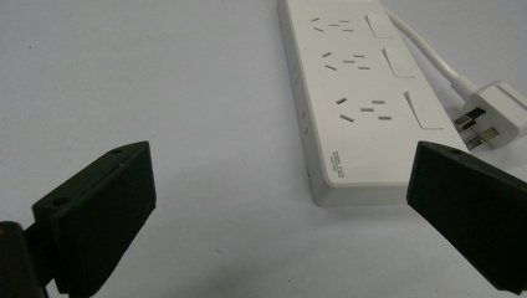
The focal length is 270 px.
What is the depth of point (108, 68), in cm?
19.6
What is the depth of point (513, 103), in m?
0.16
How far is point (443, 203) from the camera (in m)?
0.08
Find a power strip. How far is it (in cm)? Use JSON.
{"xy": [371, 111], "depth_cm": 15.9}
